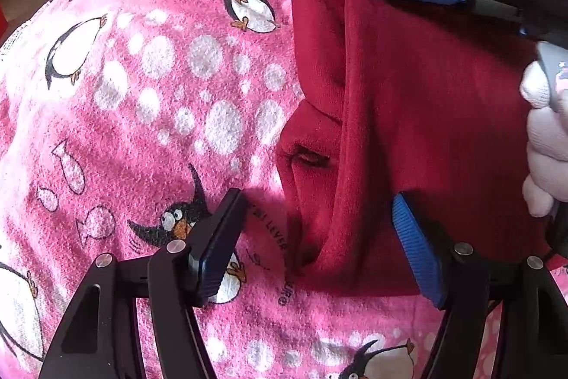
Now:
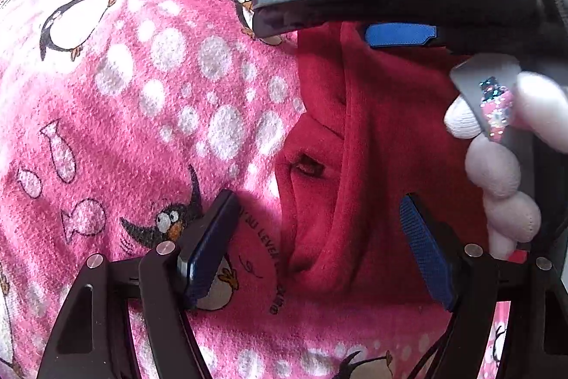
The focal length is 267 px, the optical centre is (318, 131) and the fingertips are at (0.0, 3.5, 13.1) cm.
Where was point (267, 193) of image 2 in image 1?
[273, 184]
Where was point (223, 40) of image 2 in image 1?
[212, 37]
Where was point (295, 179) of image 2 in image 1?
[296, 169]
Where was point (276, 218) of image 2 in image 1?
[283, 209]
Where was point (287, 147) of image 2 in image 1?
[284, 138]
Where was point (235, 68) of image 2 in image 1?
[227, 63]
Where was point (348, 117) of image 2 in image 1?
[346, 103]
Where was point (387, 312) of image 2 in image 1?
[406, 300]
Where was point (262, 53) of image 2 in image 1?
[255, 42]
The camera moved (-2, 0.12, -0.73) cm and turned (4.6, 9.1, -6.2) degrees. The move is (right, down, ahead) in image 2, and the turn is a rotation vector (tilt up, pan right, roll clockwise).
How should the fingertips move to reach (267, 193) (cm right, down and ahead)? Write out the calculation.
Same point in image 1: (273, 184)
Lens distortion: small
Without the rotation = (273, 184) rotated by (-4.6, -9.1, 6.2) degrees = (219, 202)
Disparity in x = 219 − 267 = -48 px
Pixels from centre = 219 − 318 = -99 px
Depth = (focal length × move right − pixels from centre × move ahead) ÷ disparity = (267 × (-2) − (-99) × (-0.73)) ÷ (-48) = (-534 − 72.27) ÷ (-48) = -606.27 ÷ (-48) = 12.6 cm
Right of the camera = (x − centre x) × depth ÷ focal length = (267 − 318) × 12.6 ÷ 267 = -2.4 cm
Down from the camera = (y − centre y) × depth ÷ focal length = (193 − 131) × 12.6 ÷ 267 = 2.9 cm
Offset = (right, down, depth) − fingertips = (-2.4, 2.9, 12.6) − (0.0, 3.5, 13.1) = (-2.4, -0.6, -0.5) cm
Would the fingertips close on that exact spot? maybe
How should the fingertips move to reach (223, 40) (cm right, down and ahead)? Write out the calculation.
Same point in image 1: (212, 37)
Lens distortion: large, but it has little effect on this depth
Without the rotation = (212, 37) rotated by (-4.6, -9.1, 6.2) degrees = (174, 41)
Disparity in x = 174 − 223 = -49 px
Pixels from centre = 174 − 318 = -144 px
Depth = (focal length × move right − pixels from centre × move ahead) ÷ disparity = (267 × (-2) − (-144) × (-0.73)) ÷ (-49) = (-534 − 105.12) ÷ (-49) = -639.12 ÷ (-49) = 13.0 cm
Right of the camera ≈ -5.1 cm
Down from the camera ≈ -4.9 cm
Offset = (right, down, depth) − fingertips = (-5.1, -4.9, 13.0) − (0.0, 3.5, 13.1) = (-5.1, -8.4, -0.1) cm
Would the fingertips close on that exact spot? no
